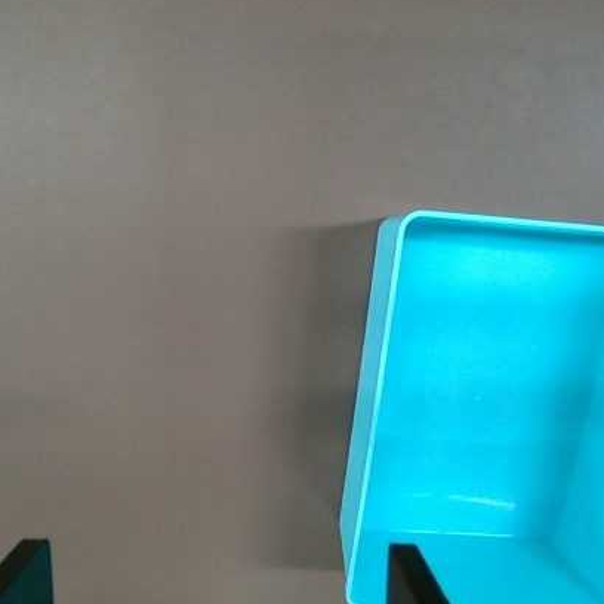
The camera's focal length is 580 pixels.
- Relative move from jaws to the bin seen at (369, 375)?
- 10.0 centimeters to the right, then 0.2 centimeters up, then 30.4 centimeters forward
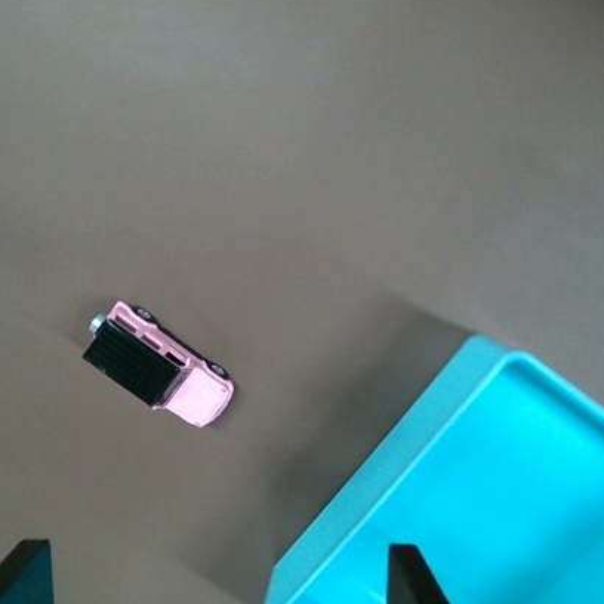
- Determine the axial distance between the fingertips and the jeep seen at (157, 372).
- 30.2 centimeters
